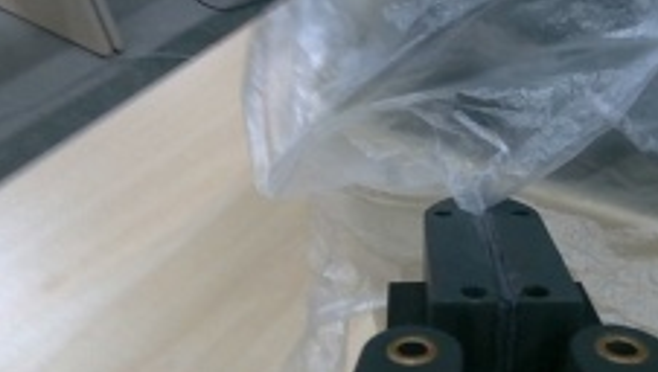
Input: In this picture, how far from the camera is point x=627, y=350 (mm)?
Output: 69
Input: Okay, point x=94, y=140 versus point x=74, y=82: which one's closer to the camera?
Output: point x=94, y=140
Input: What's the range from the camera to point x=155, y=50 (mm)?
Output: 1719
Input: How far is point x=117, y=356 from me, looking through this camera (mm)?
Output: 276
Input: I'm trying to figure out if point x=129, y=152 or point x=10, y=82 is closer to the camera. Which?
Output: point x=129, y=152
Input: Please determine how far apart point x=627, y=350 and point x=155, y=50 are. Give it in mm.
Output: 1755
